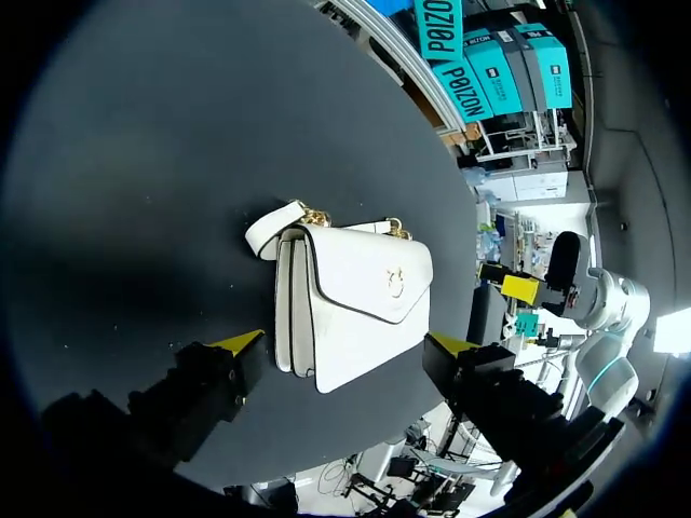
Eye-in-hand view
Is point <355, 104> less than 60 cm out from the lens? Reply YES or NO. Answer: YES
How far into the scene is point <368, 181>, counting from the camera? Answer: approx. 28.6 cm
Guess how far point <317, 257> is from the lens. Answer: approx. 15.7 cm
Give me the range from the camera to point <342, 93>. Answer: approx. 25.4 cm
